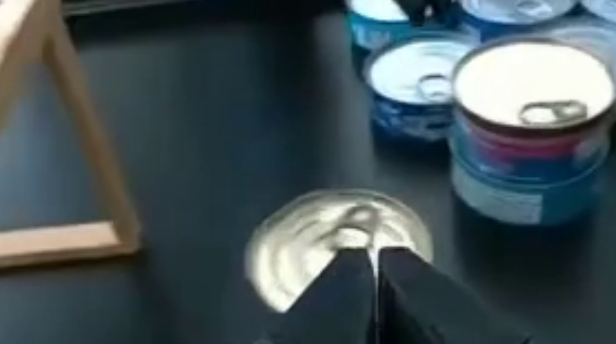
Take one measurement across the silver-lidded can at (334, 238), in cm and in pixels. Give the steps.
Actual size ≈ 8.6 cm
Endpoints: (245, 269), (411, 212)
Size in the image = √((411 - 245)² + (269 - 212)²) = 176 px
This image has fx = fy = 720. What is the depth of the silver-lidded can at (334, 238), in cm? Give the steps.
Distance from the camera = focal length · actual size / size in the image = 720 · 8.6 / 176 = 35.2 cm
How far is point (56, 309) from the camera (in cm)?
39.5
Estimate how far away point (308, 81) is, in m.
0.533
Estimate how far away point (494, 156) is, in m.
0.371
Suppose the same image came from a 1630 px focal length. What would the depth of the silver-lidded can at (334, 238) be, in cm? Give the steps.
Distance from the camera = focal length · actual size / size in the image = 1630 · 8.6 / 176 = 79.6 cm
